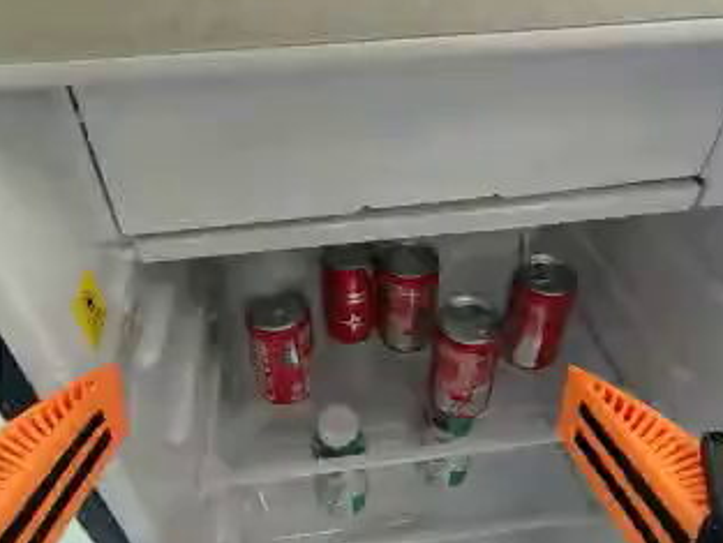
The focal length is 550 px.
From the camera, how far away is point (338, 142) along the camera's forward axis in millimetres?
270

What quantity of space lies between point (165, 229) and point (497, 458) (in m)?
0.49

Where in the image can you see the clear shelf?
(259, 472)

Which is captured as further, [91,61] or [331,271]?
[331,271]

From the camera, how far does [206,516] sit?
458 mm

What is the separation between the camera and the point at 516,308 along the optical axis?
0.51 m

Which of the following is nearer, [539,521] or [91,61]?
[91,61]

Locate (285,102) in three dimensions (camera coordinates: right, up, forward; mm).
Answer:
(-35, 77, 250)

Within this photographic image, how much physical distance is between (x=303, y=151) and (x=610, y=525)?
533mm

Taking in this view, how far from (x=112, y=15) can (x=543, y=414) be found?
48.3 centimetres

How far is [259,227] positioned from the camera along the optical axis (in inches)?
12.13

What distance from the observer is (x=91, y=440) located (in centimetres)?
15.4

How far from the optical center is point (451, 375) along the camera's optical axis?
1.533 feet

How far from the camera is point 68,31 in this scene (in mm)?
146

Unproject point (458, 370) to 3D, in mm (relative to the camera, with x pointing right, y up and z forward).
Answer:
(80, -82, 461)

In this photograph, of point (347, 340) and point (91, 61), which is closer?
point (91, 61)

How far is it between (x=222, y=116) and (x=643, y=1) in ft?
0.56

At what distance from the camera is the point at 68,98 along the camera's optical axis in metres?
0.24
